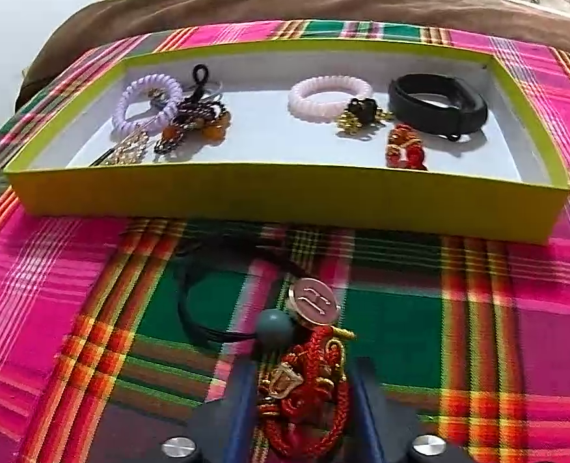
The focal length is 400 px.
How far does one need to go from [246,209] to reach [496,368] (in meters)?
0.118

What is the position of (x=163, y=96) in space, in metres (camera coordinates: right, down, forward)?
(-0.087, -0.098, 0.267)

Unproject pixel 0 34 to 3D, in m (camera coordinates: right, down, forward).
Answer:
(-1.113, -0.807, 1.134)

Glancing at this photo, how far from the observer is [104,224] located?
0.189 m

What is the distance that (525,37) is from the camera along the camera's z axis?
566mm

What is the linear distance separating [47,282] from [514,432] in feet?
0.665

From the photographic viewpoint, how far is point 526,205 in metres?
0.138

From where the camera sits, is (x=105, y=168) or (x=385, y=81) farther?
(x=385, y=81)

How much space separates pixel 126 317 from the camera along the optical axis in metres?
0.149

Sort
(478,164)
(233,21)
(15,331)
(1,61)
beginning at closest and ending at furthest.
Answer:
(15,331), (478,164), (233,21), (1,61)

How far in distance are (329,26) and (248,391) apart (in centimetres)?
37.2

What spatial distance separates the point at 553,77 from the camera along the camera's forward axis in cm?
27.7

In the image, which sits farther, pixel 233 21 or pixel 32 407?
pixel 233 21

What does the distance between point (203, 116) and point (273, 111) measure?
0.047 m

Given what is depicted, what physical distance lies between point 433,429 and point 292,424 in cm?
4.4

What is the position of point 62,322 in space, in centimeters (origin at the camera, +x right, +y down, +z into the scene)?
(-9.6, 3.7, 14.9)

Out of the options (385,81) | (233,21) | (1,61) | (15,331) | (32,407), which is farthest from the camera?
(1,61)

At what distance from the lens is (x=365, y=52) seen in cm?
25.1

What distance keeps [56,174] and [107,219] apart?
0.036 m

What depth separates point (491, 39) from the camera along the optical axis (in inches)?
13.29

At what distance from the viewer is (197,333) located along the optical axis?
141mm

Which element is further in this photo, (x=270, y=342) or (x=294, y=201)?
(x=294, y=201)

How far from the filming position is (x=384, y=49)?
24.7cm
